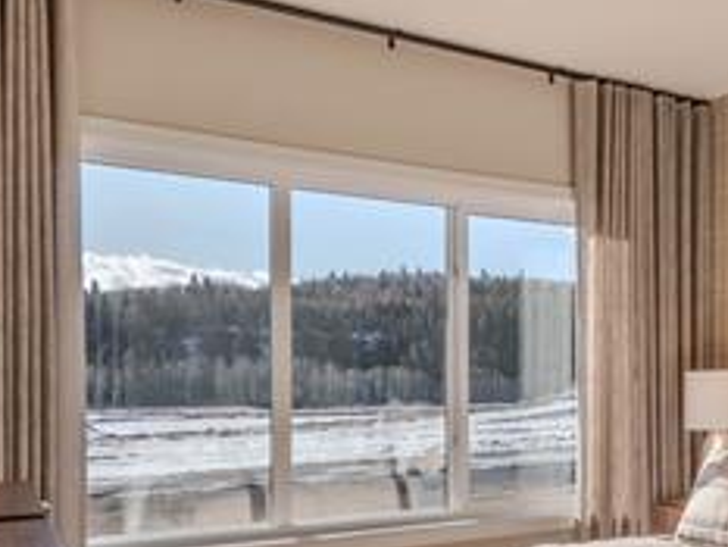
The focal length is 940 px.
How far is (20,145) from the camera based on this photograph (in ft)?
12.0

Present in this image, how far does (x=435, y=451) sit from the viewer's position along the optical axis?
434 cm

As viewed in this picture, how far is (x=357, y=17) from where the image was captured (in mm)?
4058

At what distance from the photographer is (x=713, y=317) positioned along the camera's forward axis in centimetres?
468

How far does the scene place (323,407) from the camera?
4155mm

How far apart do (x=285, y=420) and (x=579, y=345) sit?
1.44m

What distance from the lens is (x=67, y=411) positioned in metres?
3.60

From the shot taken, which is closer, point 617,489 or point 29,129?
point 29,129

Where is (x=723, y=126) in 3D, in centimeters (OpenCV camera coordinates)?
(184, -77, 470)

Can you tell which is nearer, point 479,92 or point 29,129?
point 29,129

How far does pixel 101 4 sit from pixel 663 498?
3.23 meters

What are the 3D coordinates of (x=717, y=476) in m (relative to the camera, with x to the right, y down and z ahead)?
(1.27, 0.73, 3.20)

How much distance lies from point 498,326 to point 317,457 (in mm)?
1066

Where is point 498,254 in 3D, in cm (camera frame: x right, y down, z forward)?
(65, -9, 454)

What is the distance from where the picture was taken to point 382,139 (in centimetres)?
421

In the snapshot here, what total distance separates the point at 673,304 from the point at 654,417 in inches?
23.0

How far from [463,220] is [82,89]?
1621 mm

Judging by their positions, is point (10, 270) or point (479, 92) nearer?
point (10, 270)

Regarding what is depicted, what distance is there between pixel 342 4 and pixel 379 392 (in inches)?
62.9

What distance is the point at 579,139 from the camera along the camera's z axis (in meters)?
4.50

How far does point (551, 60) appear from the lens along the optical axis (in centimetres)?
438
